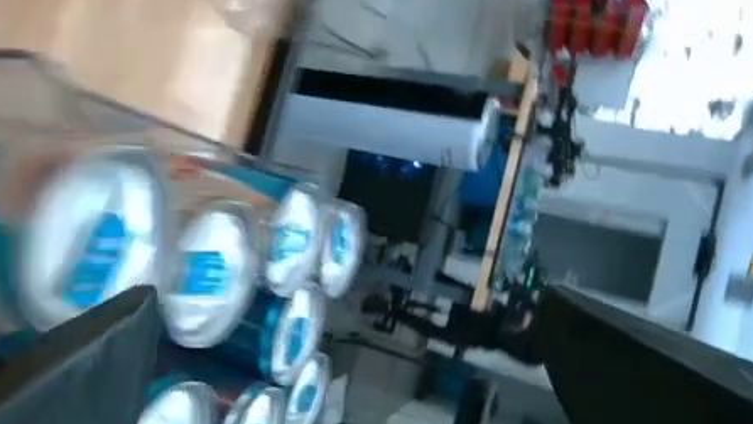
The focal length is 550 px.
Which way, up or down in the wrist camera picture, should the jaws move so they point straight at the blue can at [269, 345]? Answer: down
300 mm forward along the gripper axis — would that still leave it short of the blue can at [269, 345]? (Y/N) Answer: N
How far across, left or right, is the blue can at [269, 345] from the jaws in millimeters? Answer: 26 left
